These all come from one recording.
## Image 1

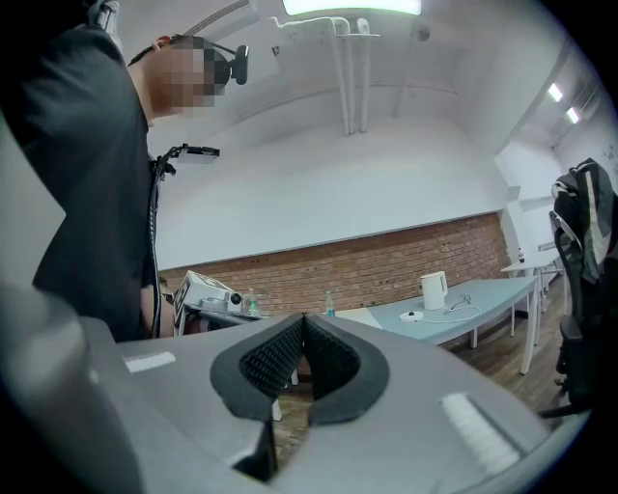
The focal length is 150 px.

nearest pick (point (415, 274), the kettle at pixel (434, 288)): kettle at pixel (434, 288)
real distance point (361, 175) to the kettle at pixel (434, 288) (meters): 1.23
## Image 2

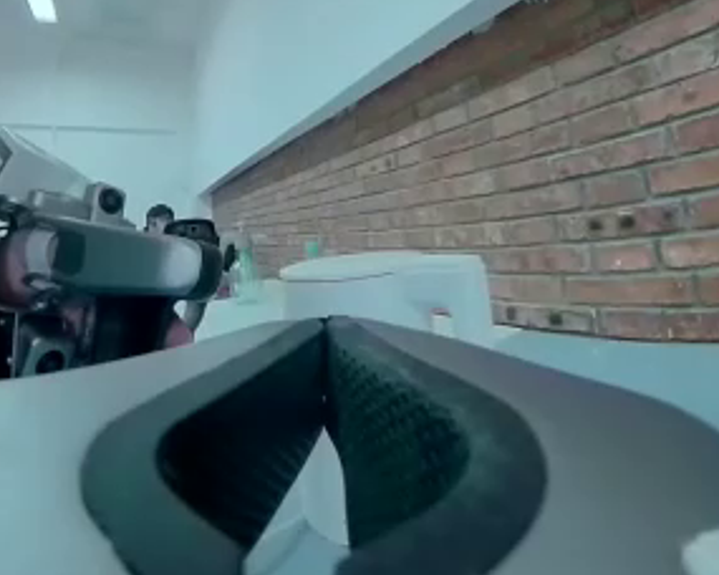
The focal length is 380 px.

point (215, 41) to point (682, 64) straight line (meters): 2.89
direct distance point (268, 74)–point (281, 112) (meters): 0.26
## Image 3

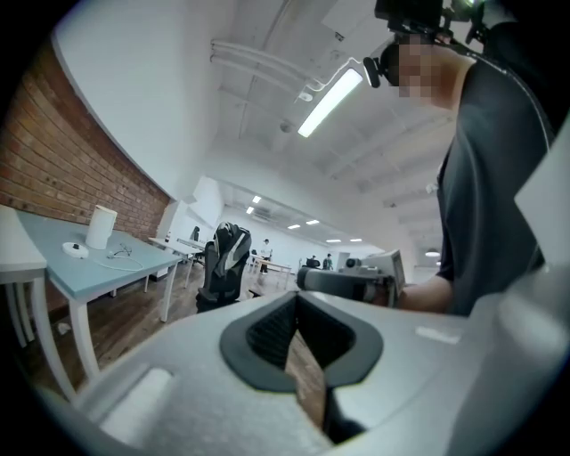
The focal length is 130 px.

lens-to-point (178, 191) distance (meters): 1.74
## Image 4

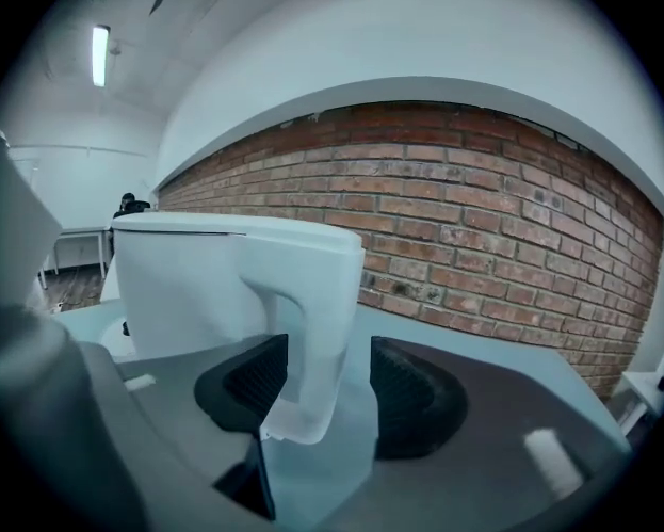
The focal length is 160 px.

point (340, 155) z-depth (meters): 0.49
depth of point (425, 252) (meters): 0.42
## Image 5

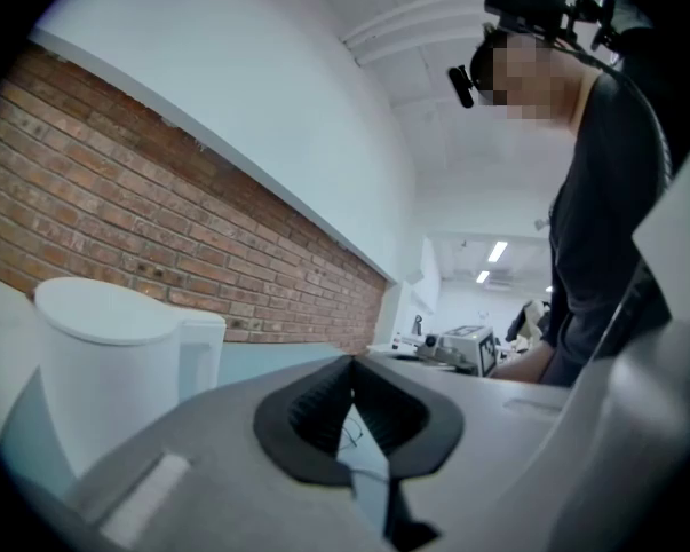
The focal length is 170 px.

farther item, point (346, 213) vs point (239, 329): point (346, 213)
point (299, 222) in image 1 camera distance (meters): 1.44
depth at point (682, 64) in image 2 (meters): 0.43
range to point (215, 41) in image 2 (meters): 2.31
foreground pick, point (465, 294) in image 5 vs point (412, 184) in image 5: point (412, 184) in image 5
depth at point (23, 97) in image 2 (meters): 2.43
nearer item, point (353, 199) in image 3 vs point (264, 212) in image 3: point (353, 199) in image 3
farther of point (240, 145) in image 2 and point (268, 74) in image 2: point (240, 145) in image 2
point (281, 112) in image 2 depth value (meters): 1.43
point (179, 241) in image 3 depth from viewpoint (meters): 2.68
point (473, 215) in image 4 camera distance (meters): 0.34
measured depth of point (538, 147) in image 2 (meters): 0.70
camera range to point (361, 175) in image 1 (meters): 1.41
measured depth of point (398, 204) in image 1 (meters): 1.26
